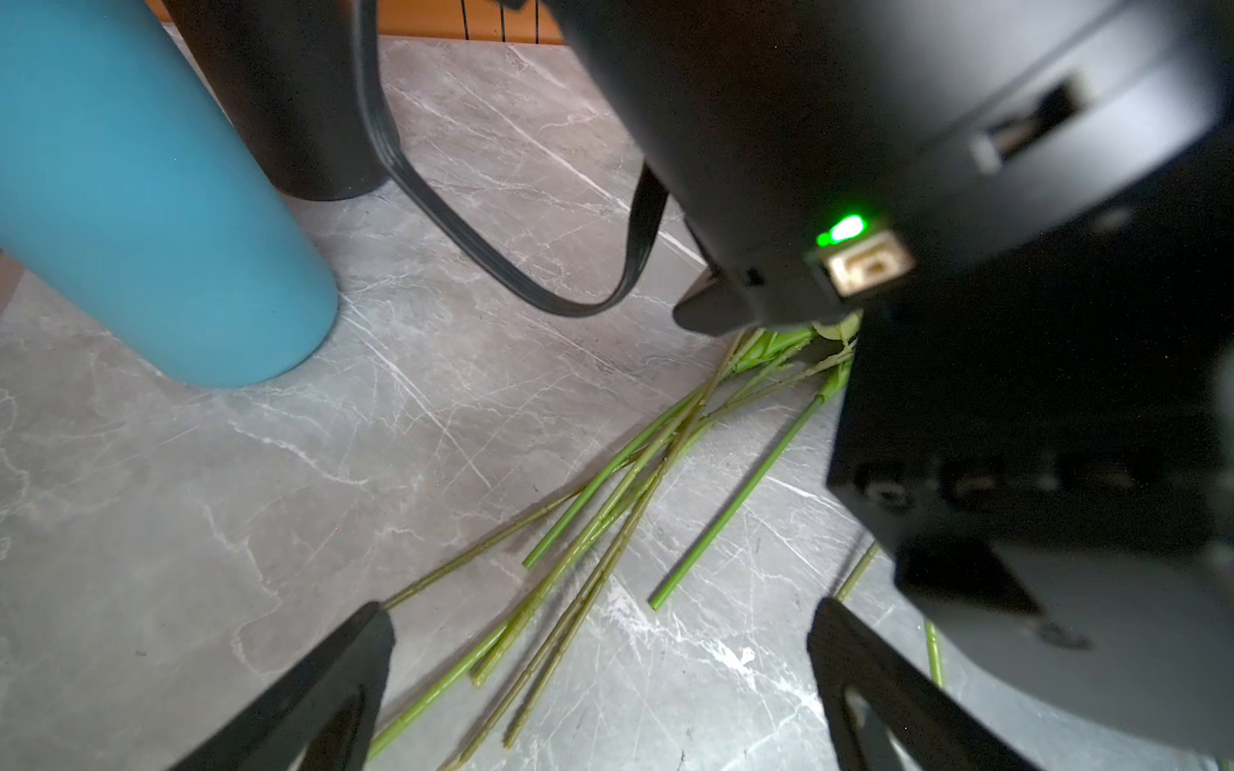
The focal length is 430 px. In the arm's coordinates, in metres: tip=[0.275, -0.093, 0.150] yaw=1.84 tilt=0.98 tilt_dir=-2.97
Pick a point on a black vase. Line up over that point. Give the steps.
Black vase: at (272, 52)
Spot straight below the gripper: (566, 629)
Offset right in the picture ≈ -0.176 m
Offset up in the picture ≈ 0.257 m
Picture right, in the arm's axes = (cos(yaw), sin(yaw)) = (cos(1.84), sin(1.84)) = (-0.266, 0.964)
Picture up, in the arm's axes = (-sin(yaw), cos(yaw)) = (-0.964, -0.266)
Move = offset right × picture right + offset up × picture up = -0.176 × (-0.266, 0.964) + 0.257 × (-0.964, -0.266) = (-0.201, -0.238) m
New position = tip + move = (0.275, -0.093) + (-0.201, -0.238) = (0.074, -0.331) m
Distance to move = √((-0.201)² + (-0.238)²) = 0.312 m
Lined up before the move (within 0.02 m)? 0.312 ≥ 0.02, so no
